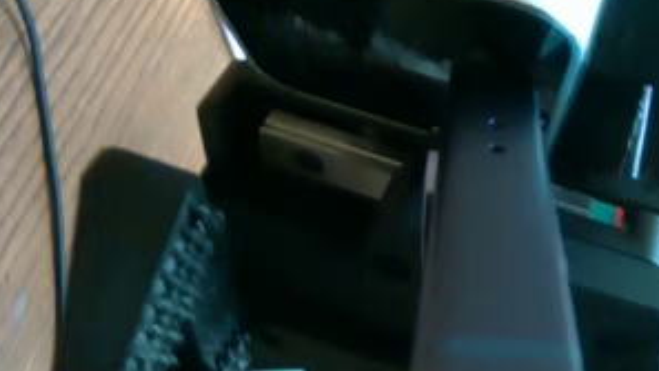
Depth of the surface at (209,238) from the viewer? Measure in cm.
13.0 cm.
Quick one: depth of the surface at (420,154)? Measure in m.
0.126 m.
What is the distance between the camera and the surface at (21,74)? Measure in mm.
392 mm.
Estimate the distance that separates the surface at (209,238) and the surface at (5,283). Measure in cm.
27.7 cm.
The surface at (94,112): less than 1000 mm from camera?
Yes.
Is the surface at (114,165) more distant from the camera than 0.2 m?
No.
